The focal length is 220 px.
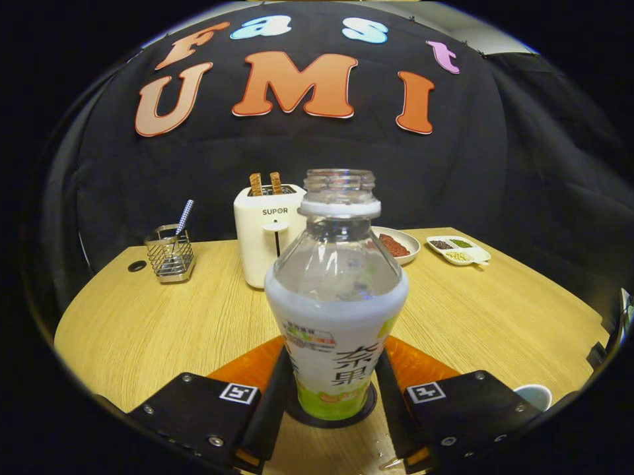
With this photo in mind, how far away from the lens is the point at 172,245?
33.0cm

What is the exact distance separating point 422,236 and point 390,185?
20.5 centimetres

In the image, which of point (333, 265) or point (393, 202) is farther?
point (393, 202)

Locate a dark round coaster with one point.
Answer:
(369,410)

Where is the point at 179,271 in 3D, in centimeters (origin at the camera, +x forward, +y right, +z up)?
(30.8, -23.2, -6.2)

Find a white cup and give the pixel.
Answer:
(533,394)

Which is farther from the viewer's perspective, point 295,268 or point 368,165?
point 368,165

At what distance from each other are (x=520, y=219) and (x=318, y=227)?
47.83 inches

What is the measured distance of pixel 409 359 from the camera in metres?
0.092

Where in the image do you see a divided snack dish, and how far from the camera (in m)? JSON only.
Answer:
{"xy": [458, 251], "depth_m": 0.469}

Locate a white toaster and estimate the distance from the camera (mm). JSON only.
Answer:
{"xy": [267, 237], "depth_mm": 289}

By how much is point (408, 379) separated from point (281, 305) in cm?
7.4

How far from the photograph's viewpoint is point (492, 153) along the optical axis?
25.42 inches

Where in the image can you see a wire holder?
(170, 254)

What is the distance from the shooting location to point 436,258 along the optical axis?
0.452 m

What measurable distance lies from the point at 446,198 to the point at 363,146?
1.277 feet

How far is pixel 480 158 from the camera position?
64.6 cm

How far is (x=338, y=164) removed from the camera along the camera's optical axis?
0.568 metres

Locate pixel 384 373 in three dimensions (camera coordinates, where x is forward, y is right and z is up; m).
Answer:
(0.087, 0.033, -0.081)

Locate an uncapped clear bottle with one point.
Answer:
[335, 310]

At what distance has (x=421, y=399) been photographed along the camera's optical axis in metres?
0.052

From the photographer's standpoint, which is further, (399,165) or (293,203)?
(399,165)

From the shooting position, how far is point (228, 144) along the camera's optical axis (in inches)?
19.23
